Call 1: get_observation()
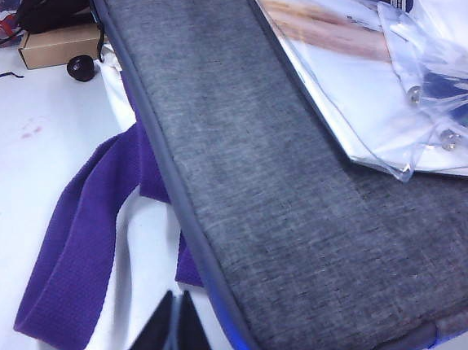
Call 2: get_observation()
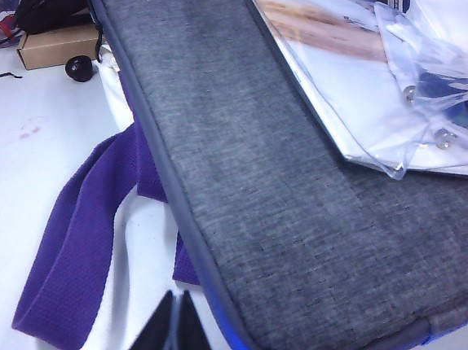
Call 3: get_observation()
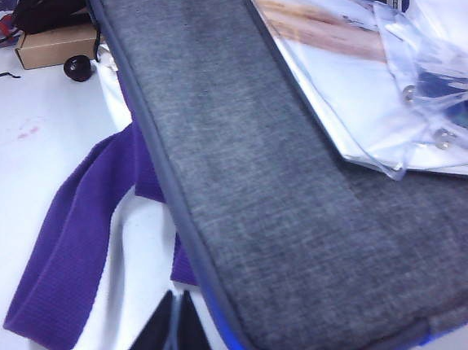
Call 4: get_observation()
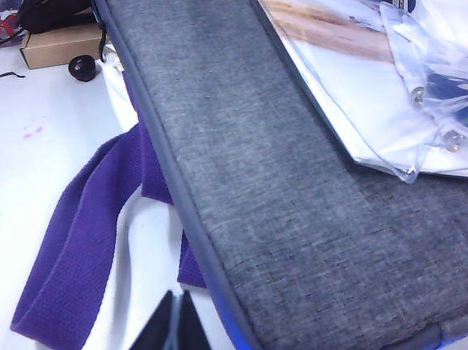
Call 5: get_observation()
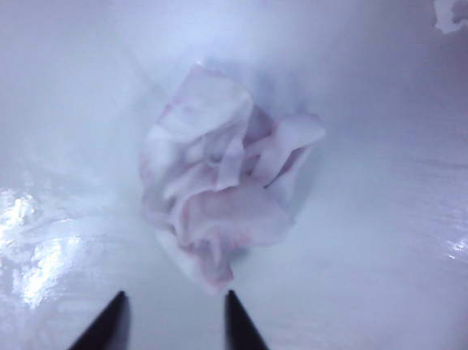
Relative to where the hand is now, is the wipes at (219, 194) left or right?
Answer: right
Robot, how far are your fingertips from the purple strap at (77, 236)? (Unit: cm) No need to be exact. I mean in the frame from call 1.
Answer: 12
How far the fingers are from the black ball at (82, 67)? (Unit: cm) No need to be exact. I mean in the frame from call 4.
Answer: 37
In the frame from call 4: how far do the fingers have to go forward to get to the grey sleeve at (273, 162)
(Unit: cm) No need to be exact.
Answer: 9
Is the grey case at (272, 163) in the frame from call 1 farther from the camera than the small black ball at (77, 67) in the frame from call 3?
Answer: No
